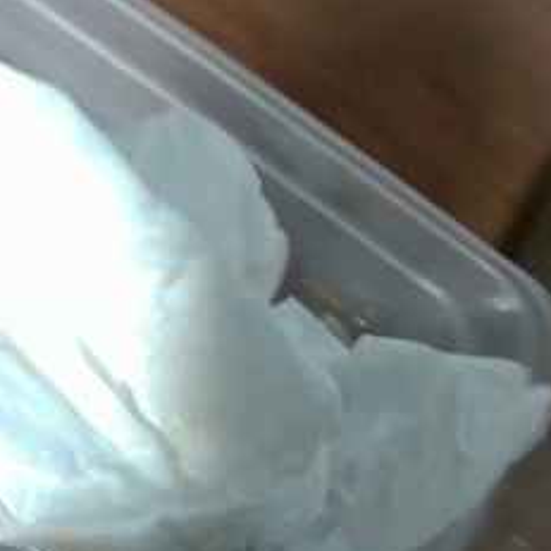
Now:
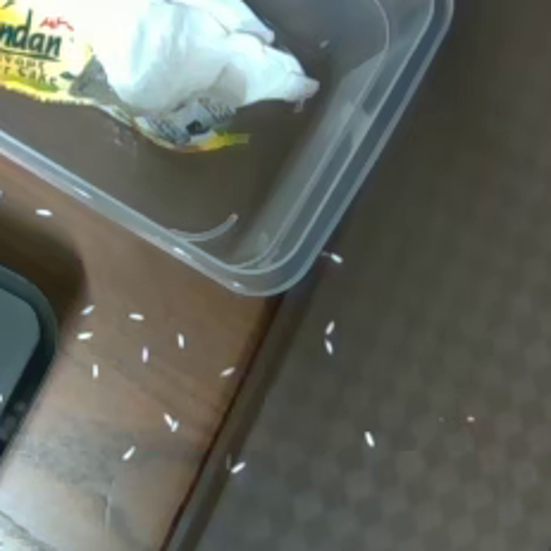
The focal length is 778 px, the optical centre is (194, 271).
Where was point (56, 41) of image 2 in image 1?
hidden
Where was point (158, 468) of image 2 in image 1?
out of view
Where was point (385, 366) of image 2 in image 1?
out of view
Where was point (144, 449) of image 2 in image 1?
out of view
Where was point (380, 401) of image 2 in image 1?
out of view
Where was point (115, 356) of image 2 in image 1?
out of view
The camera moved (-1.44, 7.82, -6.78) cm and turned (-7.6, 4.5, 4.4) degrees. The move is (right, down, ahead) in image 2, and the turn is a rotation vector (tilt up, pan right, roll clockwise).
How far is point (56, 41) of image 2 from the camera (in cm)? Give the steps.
Match in image 1: hidden, so can't triangulate
Depth ≈ 31.5 cm
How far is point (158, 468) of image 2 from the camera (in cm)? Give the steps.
Match in image 1: out of view, so can't triangulate
Depth ≈ 33.8 cm
